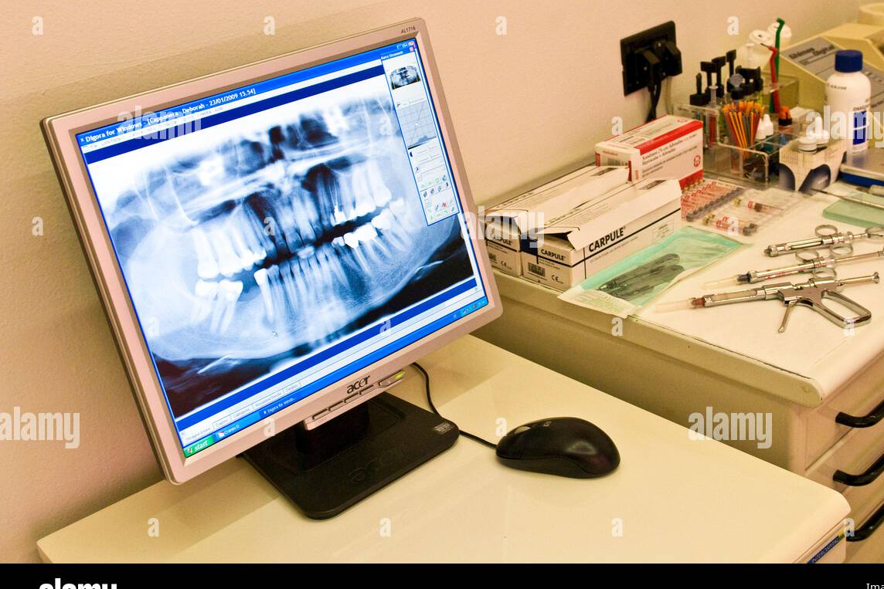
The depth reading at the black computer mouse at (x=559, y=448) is 1.31 m.
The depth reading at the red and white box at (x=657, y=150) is 1.62 m.
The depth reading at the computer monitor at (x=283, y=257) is 1.28 m.
